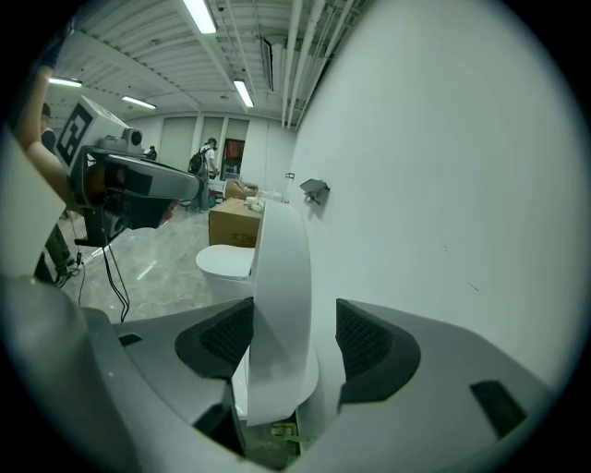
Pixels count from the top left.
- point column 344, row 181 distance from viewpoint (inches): 20.3
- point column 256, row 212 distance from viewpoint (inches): 54.7
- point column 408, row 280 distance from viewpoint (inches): 8.1
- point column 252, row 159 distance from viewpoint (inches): 156.3
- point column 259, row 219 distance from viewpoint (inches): 48.5
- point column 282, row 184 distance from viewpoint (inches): 169.2
